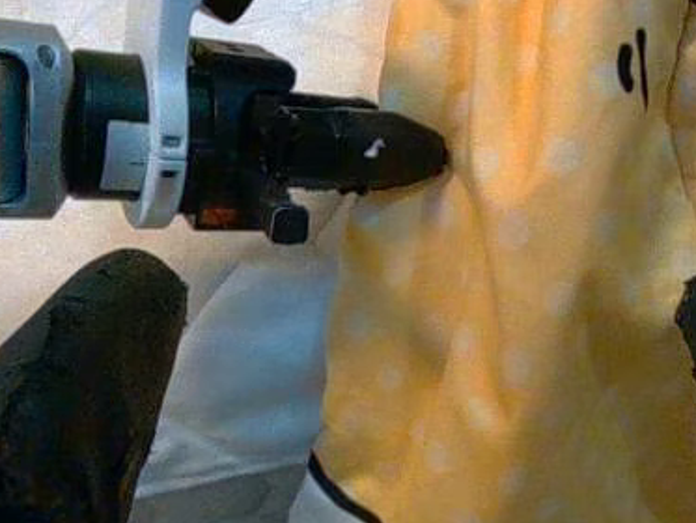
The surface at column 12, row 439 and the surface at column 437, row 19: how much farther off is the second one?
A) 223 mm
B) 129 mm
A
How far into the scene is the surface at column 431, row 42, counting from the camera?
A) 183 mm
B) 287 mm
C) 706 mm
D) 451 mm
B
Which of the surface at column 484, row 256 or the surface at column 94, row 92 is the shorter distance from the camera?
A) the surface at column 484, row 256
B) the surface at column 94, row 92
B
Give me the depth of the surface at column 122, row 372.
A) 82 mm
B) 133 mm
A
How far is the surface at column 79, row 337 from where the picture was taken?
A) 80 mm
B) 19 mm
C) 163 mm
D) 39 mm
A
